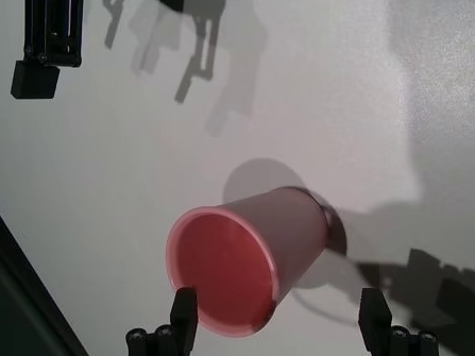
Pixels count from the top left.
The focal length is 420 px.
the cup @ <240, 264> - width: 6.1 centimetres
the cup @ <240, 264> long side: 9.3 centimetres
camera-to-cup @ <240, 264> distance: 25.4 centimetres
